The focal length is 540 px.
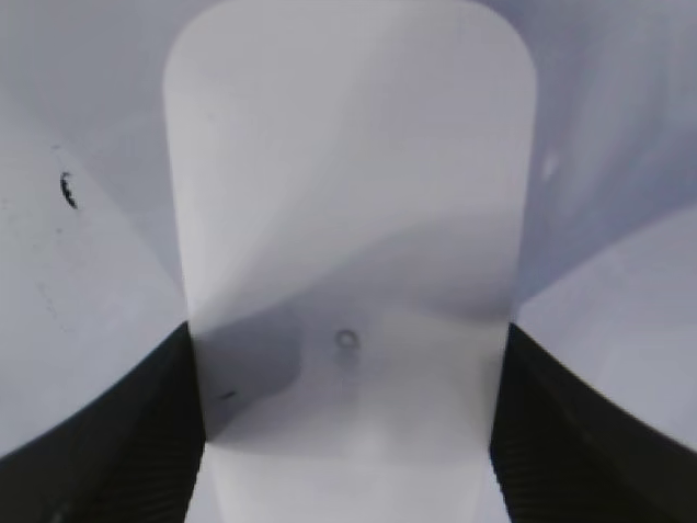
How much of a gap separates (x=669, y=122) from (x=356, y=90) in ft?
0.278

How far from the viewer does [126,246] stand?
14.0 centimetres

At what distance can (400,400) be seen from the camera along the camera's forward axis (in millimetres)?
108

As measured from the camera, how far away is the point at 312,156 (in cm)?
8.9

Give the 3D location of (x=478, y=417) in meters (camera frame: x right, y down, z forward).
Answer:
(0.026, 0.032, 0.111)

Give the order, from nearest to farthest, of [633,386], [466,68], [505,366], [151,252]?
[466,68]
[505,366]
[151,252]
[633,386]

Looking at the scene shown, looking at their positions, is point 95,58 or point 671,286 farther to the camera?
point 671,286

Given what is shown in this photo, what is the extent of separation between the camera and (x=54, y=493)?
0.213 ft

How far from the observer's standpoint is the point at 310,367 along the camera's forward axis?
0.105m

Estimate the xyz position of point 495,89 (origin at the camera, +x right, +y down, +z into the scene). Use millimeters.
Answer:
(23, -27, 85)

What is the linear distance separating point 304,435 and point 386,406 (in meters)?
0.018

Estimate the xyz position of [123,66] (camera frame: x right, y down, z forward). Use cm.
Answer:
(-4.9, -4.3, 11.8)

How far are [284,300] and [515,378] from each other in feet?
0.147

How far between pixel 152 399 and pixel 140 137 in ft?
0.218

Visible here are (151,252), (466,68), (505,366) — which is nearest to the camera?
(466,68)

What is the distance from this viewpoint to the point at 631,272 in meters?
0.146

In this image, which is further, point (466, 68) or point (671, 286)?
point (671, 286)

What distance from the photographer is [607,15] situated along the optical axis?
4.51 inches

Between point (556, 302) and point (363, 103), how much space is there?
92 mm

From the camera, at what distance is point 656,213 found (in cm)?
13.7

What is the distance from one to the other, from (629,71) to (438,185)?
64 mm

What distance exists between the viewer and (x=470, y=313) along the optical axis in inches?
3.94

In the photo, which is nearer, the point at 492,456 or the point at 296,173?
the point at 296,173
